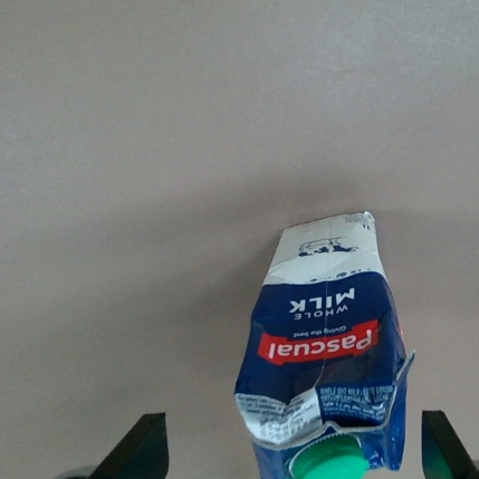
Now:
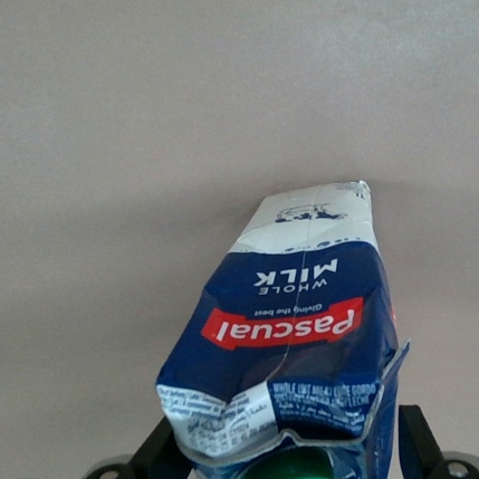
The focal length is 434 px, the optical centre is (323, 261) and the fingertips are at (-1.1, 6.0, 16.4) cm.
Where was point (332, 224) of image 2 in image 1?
[346, 257]
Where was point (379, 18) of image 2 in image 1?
[375, 75]
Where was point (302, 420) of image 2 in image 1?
[339, 414]
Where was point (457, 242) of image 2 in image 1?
[451, 259]
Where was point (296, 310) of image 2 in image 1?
[326, 331]
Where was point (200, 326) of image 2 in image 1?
[256, 348]
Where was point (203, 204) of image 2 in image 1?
[230, 237]
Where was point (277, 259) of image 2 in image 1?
[305, 289]
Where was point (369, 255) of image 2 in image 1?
[379, 283]
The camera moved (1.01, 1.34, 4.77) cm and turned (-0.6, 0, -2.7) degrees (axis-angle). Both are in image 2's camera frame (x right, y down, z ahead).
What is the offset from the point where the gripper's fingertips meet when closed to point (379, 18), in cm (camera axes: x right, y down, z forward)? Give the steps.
In image 1: (375, 75)
Lens distortion: small
Corrected for the turn = (375, 75) rotated by (0.6, 0, 2.7) degrees = (384, 72)
Parallax in y = 72 − 18 = 54 px
Pixels from centre = 72 − 261 = -189 px
Depth = (focal length × move down − pixels from centre × move ahead) / parallax = (434 × 1.34 − (-189) × 4.77) / 54 = (581.56 − (-901.53)) / 54 = 1483.09 / 54 = 27.5 cm
Right of the camera ≈ 3.6 cm
Down from the camera ≈ -15.7 cm
Offset = (right, down, depth) − fingertips = (3.6, -15.7, 27.5) − (-1.1, 6.0, 16.4) = (4.7, -21.7, 11.1) cm
Would the fingertips close on that exact spot? no
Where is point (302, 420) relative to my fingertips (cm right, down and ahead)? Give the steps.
In image 1: (339, 414)
Lens distortion: small
Corrected for the turn = (339, 414) rotated by (0.6, 0, 2.7) degrees = (332, 409)
Parallax in x = 332 − 302 = 30 px
Pixels from centre = 332 − 323 = 9 px
Depth = (focal length × move right − pixels from centre × move ahead) / parallax = (434 × 1.01 − 9 × 4.77) / 30 = (438.34 − 42.93) / 30 = 395.41 / 30 = 13.2 cm
Right of the camera = (x − centre x) × depth / focal length = (302 − 323) × 13.2 / 434 = -0.6 cm
Down from the camera = (y − centre y) × depth / focal length = (420 − 261) × 13.2 / 434 = 4.8 cm
Offset = (right, down, depth) − fingertips = (-0.6, 4.8, 13.2) − (-1.1, 6.0, 16.4) = (0.5, -1.2, -3.2) cm
Would the fingertips close on that exact spot? maybe
